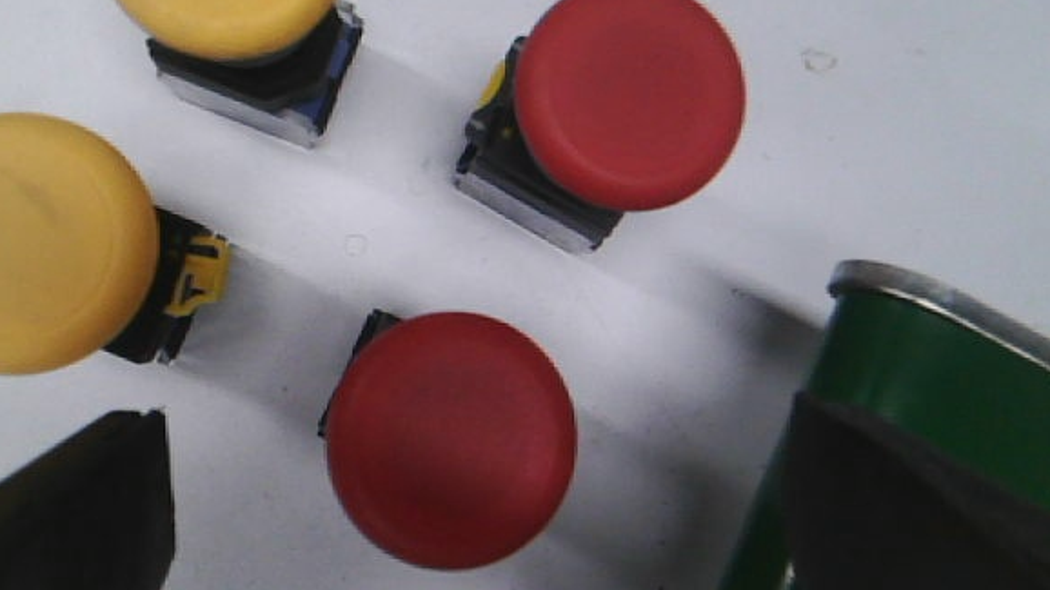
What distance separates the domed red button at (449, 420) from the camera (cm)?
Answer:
Roughly 13.5 cm
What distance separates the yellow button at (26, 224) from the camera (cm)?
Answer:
Roughly 13.0 cm
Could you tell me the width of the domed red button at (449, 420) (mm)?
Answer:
Roughly 38 mm
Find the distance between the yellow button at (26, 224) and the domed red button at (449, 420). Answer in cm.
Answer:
Roughly 6.8 cm
